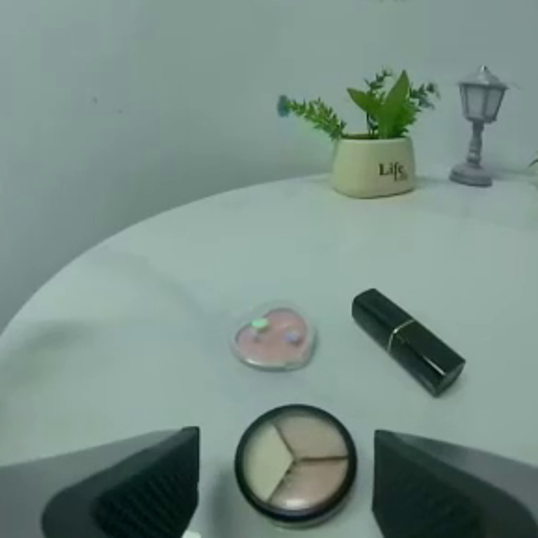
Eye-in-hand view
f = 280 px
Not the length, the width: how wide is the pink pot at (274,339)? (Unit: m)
Close to 0.050 m.
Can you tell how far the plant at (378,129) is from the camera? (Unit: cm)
35.2 cm or so.
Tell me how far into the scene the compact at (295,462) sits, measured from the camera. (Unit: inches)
Roughly 4.0 in.
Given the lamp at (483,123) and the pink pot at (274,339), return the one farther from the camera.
Probably the lamp.
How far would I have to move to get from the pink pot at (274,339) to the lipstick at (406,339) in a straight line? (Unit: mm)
approx 79 mm
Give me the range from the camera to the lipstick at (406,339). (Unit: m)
0.145 m.
